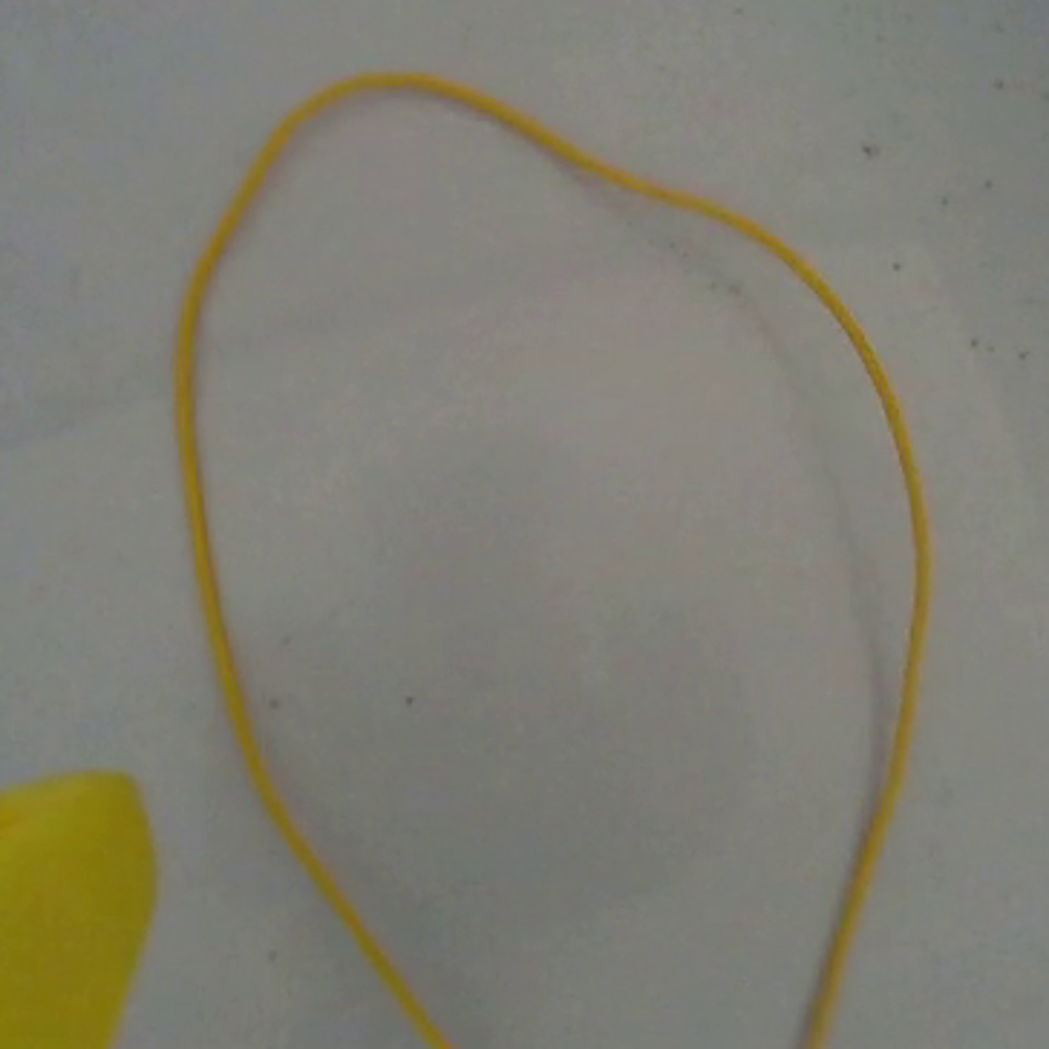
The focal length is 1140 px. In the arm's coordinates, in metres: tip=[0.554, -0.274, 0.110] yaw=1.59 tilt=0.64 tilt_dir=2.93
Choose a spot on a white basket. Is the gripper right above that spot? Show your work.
White basket: at (560, 514)
Going straight down, the gripper lands at: (533, 724)
Offset right in the picture ≈ 0.004 m
Offset up in the picture ≈ 0.031 m
Picture right, in the arm's axes = (cos(yaw), sin(yaw)) = (cos(1.59), sin(1.59)) = (-0.019, 1.000)
Picture up, in the arm's axes = (-sin(yaw), cos(yaw)) = (-1.000, -0.019)
Move = offset right · picture right + offset up · picture up = 0.004 · (-0.019, 1.000) + 0.031 · (-1.000, -0.019) = (-0.031, 0.003) m
Goal = tip + move = (0.554, -0.274) + (-0.031, 0.003) = (0.523, -0.271) m
Distance to move = √((-0.031)² + 0.003²) = 0.031 m
Lined up (within 0.02 m)? 0.031 ≥ 0.02, so no
